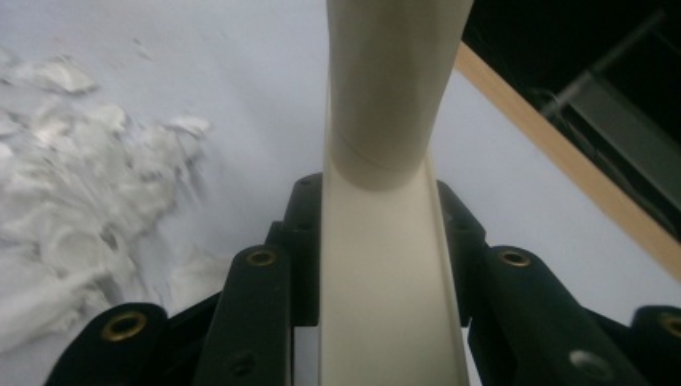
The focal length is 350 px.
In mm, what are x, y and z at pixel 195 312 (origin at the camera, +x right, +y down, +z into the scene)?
(-28, 24, 68)

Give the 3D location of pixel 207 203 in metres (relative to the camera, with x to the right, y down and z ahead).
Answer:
(-0.073, 0.006, 0.194)

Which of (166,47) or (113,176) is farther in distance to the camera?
(166,47)

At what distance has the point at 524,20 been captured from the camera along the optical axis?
1.531m

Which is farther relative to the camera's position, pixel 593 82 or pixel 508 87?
pixel 593 82

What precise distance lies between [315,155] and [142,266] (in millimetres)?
123

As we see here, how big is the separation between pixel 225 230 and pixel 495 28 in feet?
6.116

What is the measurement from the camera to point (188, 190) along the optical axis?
7.64 inches

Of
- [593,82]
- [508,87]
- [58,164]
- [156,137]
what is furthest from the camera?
[593,82]

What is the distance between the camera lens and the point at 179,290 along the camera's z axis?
0.165 meters

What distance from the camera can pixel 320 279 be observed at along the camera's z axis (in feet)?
0.244

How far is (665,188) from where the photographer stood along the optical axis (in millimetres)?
1275

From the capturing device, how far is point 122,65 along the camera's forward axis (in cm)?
22.5

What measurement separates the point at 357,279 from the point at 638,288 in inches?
12.57

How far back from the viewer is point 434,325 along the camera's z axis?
68mm

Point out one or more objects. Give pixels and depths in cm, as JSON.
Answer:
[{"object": "brush", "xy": [386, 242], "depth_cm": 8.0}, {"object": "scraps", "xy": [73, 185], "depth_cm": 17.4}]

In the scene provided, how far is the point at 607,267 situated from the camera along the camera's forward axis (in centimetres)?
28.1

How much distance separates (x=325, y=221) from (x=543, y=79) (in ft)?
5.640
